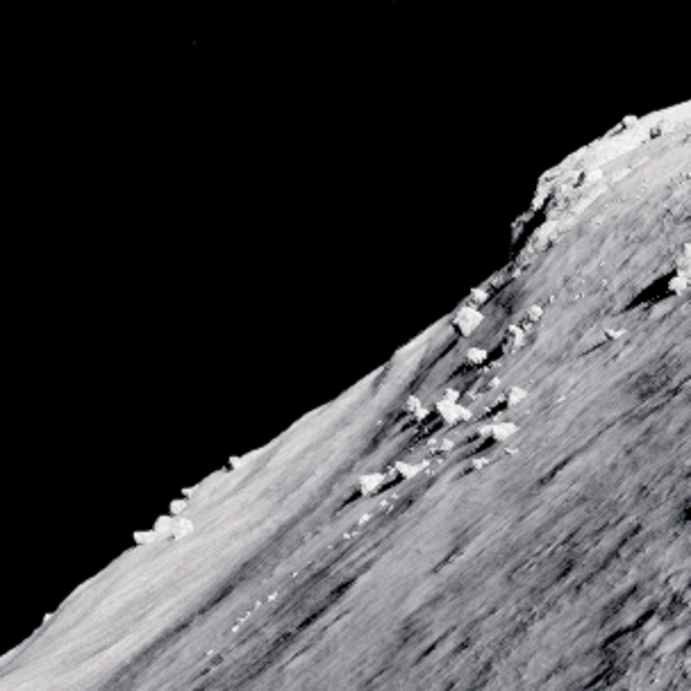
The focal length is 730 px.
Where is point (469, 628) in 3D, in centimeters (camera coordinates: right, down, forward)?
(215, 510, 1291)

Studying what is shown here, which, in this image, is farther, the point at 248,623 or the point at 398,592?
the point at 248,623

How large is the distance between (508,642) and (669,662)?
11.5 feet

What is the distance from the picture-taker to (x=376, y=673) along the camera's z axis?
13689mm

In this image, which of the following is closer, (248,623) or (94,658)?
(248,623)

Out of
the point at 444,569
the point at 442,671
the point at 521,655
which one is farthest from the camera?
the point at 444,569

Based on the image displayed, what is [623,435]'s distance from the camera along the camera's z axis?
18.8 meters

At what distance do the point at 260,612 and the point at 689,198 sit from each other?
4521 centimetres

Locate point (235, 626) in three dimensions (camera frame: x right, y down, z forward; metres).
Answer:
(-4.76, 12.05, 29.84)

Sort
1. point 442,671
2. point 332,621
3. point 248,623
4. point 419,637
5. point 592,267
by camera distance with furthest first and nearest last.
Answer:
1. point 592,267
2. point 248,623
3. point 332,621
4. point 419,637
5. point 442,671

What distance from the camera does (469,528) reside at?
2002cm

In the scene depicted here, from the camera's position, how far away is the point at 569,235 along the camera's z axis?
79.3m

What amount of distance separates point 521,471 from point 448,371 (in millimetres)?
51557

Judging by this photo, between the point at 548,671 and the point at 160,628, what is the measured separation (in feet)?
180

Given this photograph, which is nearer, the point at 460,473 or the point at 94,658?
the point at 460,473

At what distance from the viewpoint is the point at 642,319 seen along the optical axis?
35.5 meters

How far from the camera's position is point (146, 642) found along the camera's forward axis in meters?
55.1

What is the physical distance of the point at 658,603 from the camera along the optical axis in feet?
31.6

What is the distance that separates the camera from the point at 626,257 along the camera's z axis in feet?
178

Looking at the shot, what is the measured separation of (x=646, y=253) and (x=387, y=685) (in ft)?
145

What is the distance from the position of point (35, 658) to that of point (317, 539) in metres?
52.3

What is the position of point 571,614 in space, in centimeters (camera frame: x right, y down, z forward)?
(330, 404, 1090)

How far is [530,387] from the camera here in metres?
39.0
